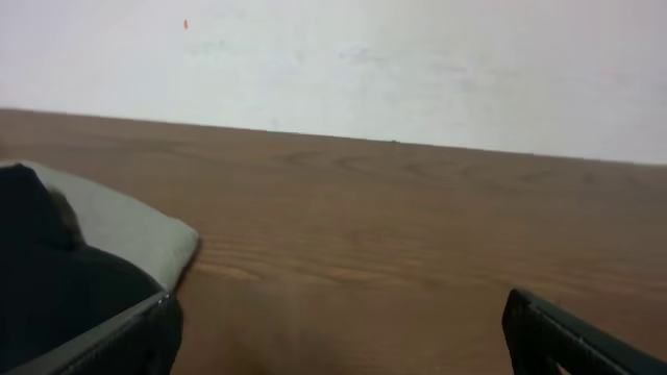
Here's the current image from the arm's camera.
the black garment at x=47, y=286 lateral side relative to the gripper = left
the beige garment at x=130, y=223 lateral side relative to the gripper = left
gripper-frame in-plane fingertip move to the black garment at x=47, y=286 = 15.9 cm left, 5.8 cm down
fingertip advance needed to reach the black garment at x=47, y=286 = 7.1 cm
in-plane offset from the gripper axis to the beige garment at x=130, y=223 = 17.7 cm left, 8.3 cm down
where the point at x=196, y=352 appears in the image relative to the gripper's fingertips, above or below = below
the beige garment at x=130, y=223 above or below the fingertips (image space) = above
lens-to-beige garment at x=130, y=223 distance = 29.0 cm
